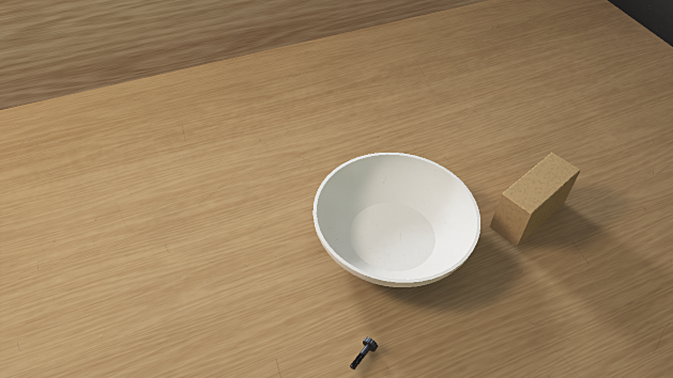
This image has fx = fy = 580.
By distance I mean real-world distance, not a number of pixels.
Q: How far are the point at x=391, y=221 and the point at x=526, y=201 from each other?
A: 123 mm
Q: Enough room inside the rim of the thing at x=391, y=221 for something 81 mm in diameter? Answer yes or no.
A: yes
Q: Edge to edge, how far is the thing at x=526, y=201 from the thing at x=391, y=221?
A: 21 mm
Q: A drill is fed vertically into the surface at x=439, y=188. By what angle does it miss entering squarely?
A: 50 deg
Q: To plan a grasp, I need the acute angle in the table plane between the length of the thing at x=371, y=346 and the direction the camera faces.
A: 35 deg
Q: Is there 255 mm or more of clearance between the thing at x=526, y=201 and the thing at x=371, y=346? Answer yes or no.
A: no
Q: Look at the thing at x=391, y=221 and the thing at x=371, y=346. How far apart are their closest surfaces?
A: 42 mm
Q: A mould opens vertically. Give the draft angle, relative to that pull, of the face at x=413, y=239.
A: 90 deg
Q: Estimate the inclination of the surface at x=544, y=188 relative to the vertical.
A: 90 deg
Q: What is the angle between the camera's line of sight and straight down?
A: 42 deg
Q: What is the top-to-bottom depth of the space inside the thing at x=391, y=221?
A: 35 mm
